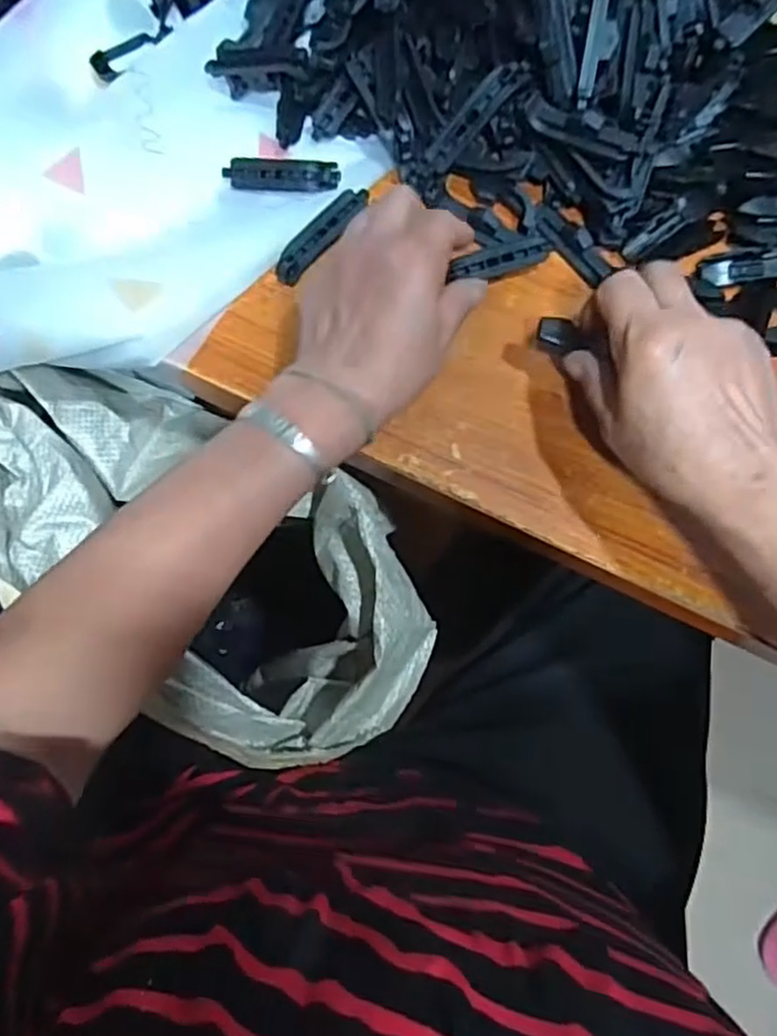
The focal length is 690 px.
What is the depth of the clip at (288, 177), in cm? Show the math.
Opposite edges: (221, 173), (341, 177)
Real size ~ 7.7 cm
Apparent size = sqrt((341 - 221)**2 + (177 - 173)**2) = 120 px
Depth = focal length * real size / apparent size = 690 * 7.7 / 120 = 44.3 cm
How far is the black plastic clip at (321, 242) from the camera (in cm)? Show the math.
Opposite edges: (362, 189), (277, 279)
Real size ~ 7.7 cm
Apparent size = sqrt((362 - 277)**2 + (279 - 189)**2) = 124 px
Depth = focal length * real size / apparent size = 690 * 7.7 / 124 = 42.8 cm
